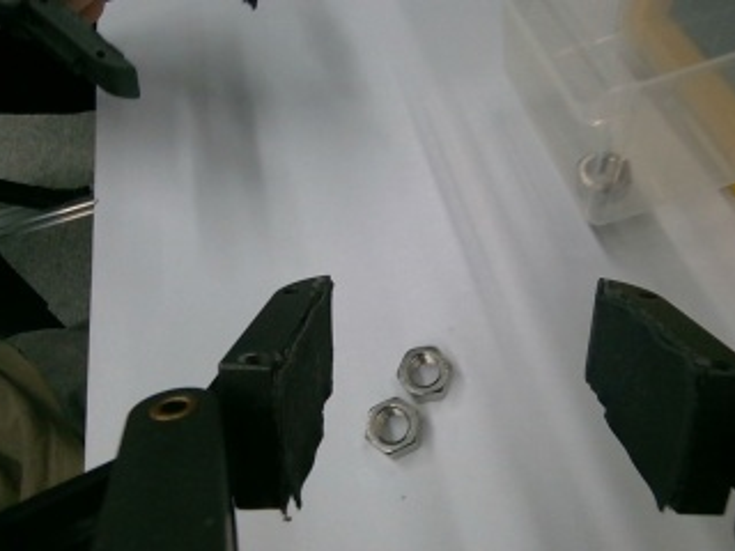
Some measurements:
[request] Distance from camera: which is greater, the spot at pixel (1, 173) or the spot at pixel (664, 83)?
[reply] The spot at pixel (1, 173) is farther.
[request] depth check: the spot at pixel (265, 63) vs the spot at pixel (396, 492), which is farther
[reply] The more distant is the spot at pixel (265, 63).
[request] How much is the distance from the spot at pixel (1, 173) to the spot at pixel (637, 141)?
[reply] ~157.3 cm
[request] Is the spot at pixel (198, 115) nearer the camera than the spot at pixel (637, 141), or is it the reverse?
[reply] Closer: the spot at pixel (637, 141)
[request] At what distance from the camera does the spot at pixel (458, 260) appear?
[reply] It's 24.4 cm away.
[request] Quick check: how far is the spot at pixel (198, 115) from the spot at pixel (396, 492)?
[reply] They're about 26.1 cm apart.
[request] So how far is the spot at pixel (458, 260) from the spot at pixel (664, 83)?
[reply] Around 12.2 cm, point to point.
